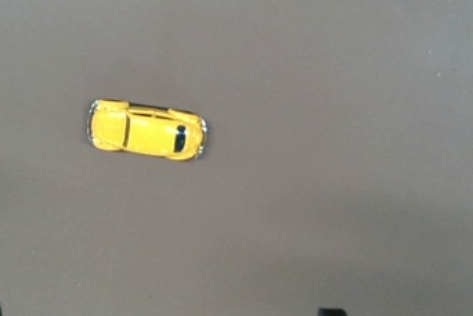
real length of the yellow beetle car at <121, 125>	113 mm
the yellow beetle car at <121, 125> measured width	44 mm
